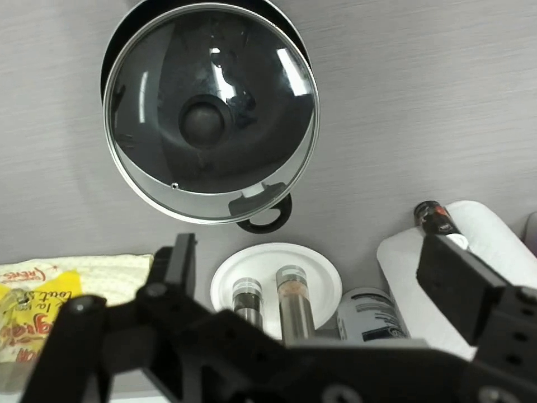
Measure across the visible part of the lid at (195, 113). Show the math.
Real span ≈ 24.3 cm
Opposite edges: (105, 121), (317, 104)
Apparent span = √((317 - 105)² + (121 - 104)²) = 213 px
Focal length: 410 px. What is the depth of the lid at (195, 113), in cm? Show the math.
Distance from the camera = focal length × real span / apparent span = 410 × 24.3 / 213 = 46.8 cm
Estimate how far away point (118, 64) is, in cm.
44.6
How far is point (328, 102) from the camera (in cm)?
56.1
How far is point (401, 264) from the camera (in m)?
0.61
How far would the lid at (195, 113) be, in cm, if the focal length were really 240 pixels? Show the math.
Distance from the camera = focal length × real span / apparent span = 240 × 24.3 / 213 = 27.4 cm
